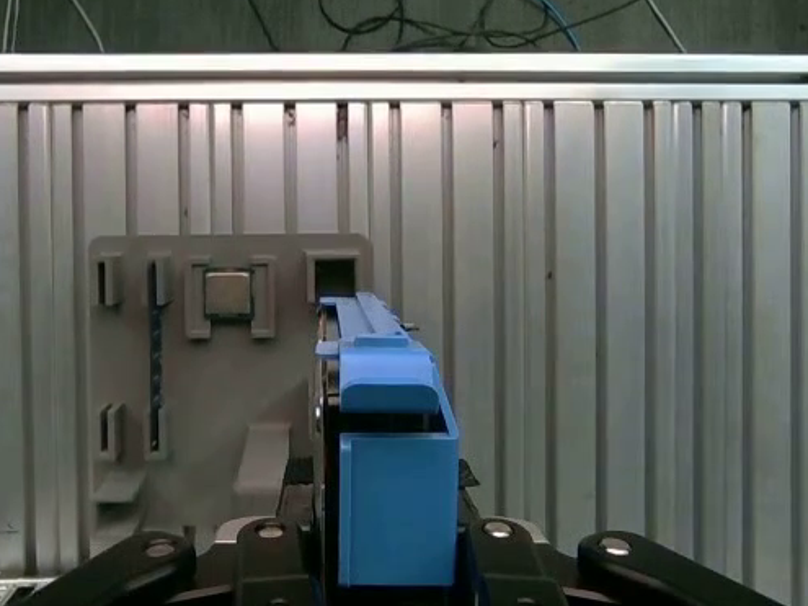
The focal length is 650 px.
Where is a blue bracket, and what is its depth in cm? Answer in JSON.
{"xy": [397, 476], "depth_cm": 10.9}
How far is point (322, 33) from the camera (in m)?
1.328
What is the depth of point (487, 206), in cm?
49.9
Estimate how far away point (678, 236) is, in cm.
50.6
